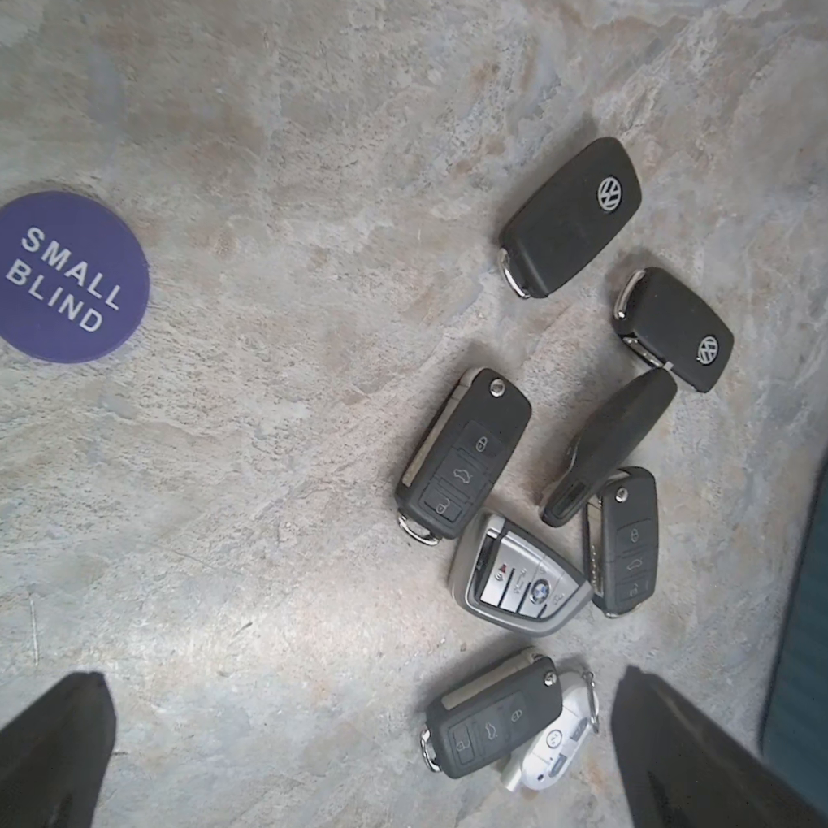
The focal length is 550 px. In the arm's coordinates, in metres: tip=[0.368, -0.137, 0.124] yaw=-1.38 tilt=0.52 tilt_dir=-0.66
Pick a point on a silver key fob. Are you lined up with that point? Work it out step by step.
Silver key fob: at (518, 585)
Going straight down, the gripper lands at: (246, 490)
Gap right in the picture ≈ 0.110 m
Gap up in the picture ≈ -0.050 m
Picture right, in the arm's axes = (cos(yaw), sin(yaw)) = (cos(-1.38), sin(-1.38)) = (0.190, -0.982)
Picture up, in the arm's axes = (-sin(yaw), cos(yaw)) = (0.982, 0.190)
Move = gap right × picture right + gap up × picture up = 0.110 × (0.190, -0.982) + (-0.050) × (0.982, 0.190) = (-0.028, -0.118) m
Target = tip + move = (0.368, -0.137) + (-0.028, -0.118) = (0.340, -0.255) m
Distance to move = √((-0.028)² + (-0.118)²) = 0.121 m
Lined up (within 0.02 m)? 0.121 ≥ 0.02, so no
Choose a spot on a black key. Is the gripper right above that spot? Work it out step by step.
Black key: at (566, 223)
Going straight down, the gripper lands at: (246, 490)
Gap right in the picture ≈ 0.121 m
Gap up in the picture ≈ 0.090 m
Picture right, in the arm's axes = (cos(yaw), sin(yaw)) = (cos(-1.38), sin(-1.38)) = (0.190, -0.982)
Picture up, in the arm's axes = (-sin(yaw), cos(yaw)) = (0.982, 0.190)
Move = gap right × picture right + gap up × picture up = 0.121 × (0.190, -0.982) + 0.090 × (0.982, 0.190) = (0.111, -0.102) m
Target = tip + move = (0.368, -0.137) + (0.111, -0.102) = (0.479, -0.239) m
Distance to move = √(0.111² + (-0.102)²) = 0.151 m
Lined up (within 0.02 m)? 0.151 ≥ 0.02, so no
